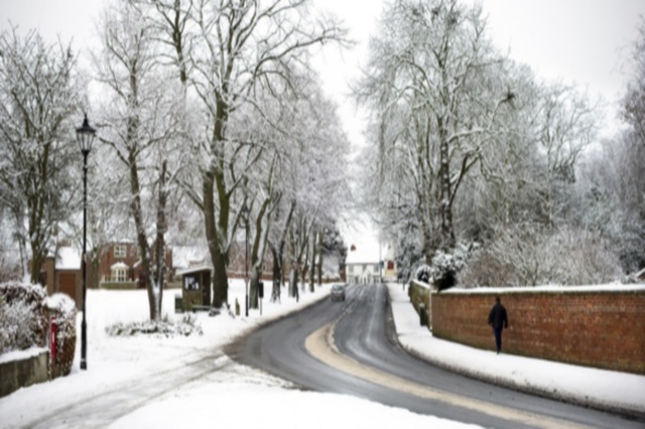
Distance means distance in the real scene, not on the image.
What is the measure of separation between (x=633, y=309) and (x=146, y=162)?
23.0 m

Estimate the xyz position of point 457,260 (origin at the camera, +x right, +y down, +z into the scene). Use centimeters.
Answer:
(525, 179, 2512)

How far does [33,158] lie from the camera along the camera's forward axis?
26.2m

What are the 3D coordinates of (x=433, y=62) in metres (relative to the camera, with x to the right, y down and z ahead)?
(5.23, -7.13, 30.27)

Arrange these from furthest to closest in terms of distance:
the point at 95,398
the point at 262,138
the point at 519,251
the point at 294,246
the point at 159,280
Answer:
the point at 294,246
the point at 262,138
the point at 159,280
the point at 519,251
the point at 95,398

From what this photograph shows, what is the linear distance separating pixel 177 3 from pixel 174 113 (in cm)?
586

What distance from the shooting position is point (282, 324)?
104 feet

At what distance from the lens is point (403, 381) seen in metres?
15.1

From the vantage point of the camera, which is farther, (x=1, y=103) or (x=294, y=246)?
(x=294, y=246)

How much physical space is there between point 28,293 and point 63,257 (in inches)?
1467

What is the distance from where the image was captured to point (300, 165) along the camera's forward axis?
1511 inches

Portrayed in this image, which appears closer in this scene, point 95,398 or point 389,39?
point 95,398

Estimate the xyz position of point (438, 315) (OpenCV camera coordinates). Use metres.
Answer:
(4.47, 3.89, 24.72)

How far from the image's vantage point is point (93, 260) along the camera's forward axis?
64.2 metres

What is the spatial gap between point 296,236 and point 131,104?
3601cm

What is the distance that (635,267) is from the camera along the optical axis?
34875mm

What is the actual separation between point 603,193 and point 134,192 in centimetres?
3265

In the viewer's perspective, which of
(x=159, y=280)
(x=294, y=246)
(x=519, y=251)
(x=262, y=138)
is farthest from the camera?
(x=294, y=246)

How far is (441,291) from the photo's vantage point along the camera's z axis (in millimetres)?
24406

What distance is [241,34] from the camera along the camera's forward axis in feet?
106

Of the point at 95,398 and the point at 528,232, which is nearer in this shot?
the point at 95,398

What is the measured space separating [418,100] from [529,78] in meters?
13.0

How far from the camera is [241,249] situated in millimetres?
73250
